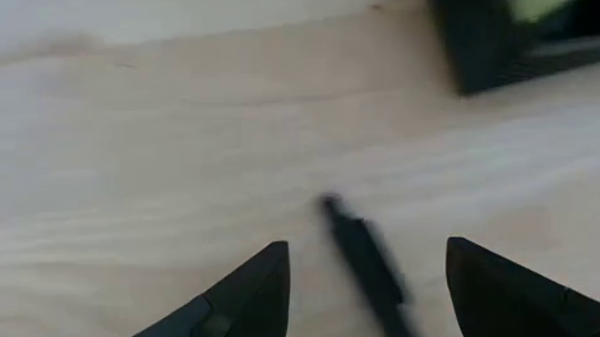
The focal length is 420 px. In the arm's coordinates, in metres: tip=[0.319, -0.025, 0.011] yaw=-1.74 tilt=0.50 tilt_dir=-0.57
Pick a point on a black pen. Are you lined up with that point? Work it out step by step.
Black pen: at (377, 289)
Going straight down, the gripper lands at: (348, 249)
Offset right in the picture: about 0.009 m
Offset up in the picture: about -0.012 m
Picture right, in the arm's axes = (cos(yaw), sin(yaw)) = (cos(-1.74), sin(-1.74)) = (-0.168, -0.986)
Picture up, in the arm's axes = (-sin(yaw), cos(yaw)) = (0.986, -0.168)
Move = offset right * picture right + offset up * picture up = 0.009 * (-0.168, -0.986) + (-0.012) * (0.986, -0.168) = (-0.013, -0.007) m
Goal = tip + move = (0.319, -0.025) + (-0.013, -0.007) = (0.306, -0.032) m
Distance to move = sqrt((-0.013)^2 + (-0.007)^2) = 0.015 m
Lined up (within 0.02 m)? 0.015 < 0.02, so yes
